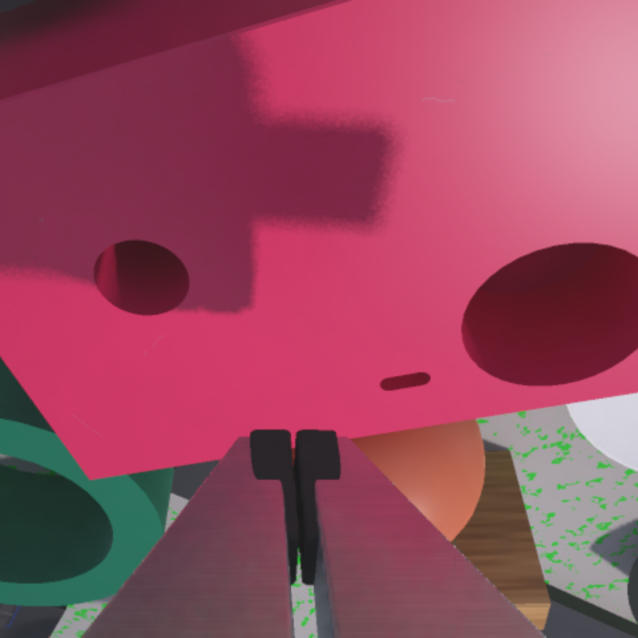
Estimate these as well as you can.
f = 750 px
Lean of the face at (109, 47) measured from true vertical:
0 degrees
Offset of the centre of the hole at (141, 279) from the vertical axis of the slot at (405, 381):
2.4 inches
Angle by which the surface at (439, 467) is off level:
50 degrees
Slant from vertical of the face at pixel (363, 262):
90 degrees
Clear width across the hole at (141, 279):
0.7 inches
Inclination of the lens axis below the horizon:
49 degrees
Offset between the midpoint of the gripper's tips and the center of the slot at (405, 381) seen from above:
1.1 inches
